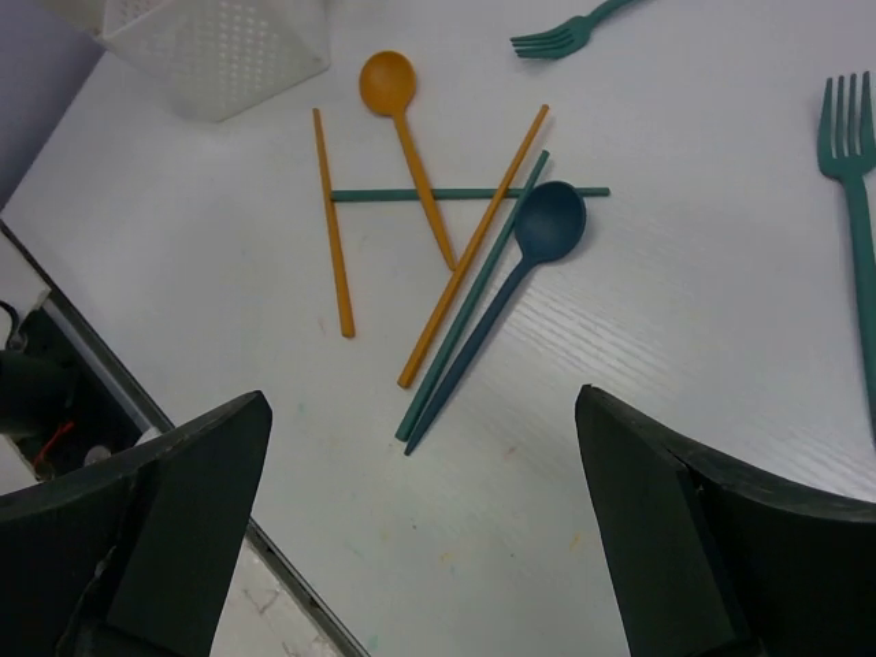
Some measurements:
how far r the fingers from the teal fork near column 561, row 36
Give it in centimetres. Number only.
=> 28.6
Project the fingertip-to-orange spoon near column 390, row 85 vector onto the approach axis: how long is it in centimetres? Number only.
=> 28.8
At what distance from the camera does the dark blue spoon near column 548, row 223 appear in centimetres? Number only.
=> 30.0
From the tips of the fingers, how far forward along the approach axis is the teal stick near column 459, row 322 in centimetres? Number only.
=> 12.3
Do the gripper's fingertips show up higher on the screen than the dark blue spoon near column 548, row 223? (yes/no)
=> no
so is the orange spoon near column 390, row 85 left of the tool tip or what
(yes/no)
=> yes
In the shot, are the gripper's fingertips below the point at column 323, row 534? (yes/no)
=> no
